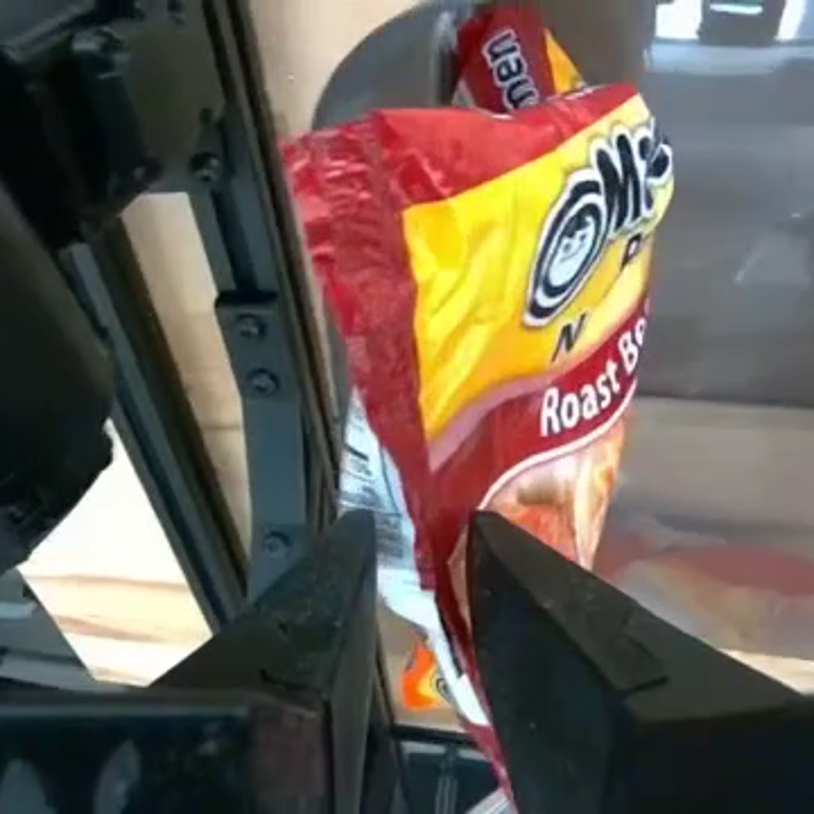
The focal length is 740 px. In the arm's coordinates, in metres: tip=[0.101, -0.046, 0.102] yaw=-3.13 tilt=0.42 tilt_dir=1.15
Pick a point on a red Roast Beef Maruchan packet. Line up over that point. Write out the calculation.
Red Roast Beef Maruchan packet: at (512, 317)
Spot straight below the gripper: (422, 541)
Offset right in the picture ≈ 0.009 m
Offset up in the picture ≈ 0.032 m
Picture right, in the arm's axes = (cos(yaw), sin(yaw)) = (cos(-3.13), sin(-3.13)) = (-1.000, -0.012)
Picture up, in the arm's axes = (-sin(yaw), cos(yaw)) = (0.012, -1.000)
Move = offset right × picture right + offset up × picture up = 0.009 × (-1.000, -0.012) + 0.032 × (0.012, -1.000) = (-0.009, -0.032) m
New position = tip + move = (0.101, -0.046) + (-0.009, -0.032) = (0.092, -0.078) m
Distance to move = √((-0.009)² + (-0.032)²) = 0.033 m
Already lined up (within 0.02 m)? 0.033 ≥ 0.02, so no
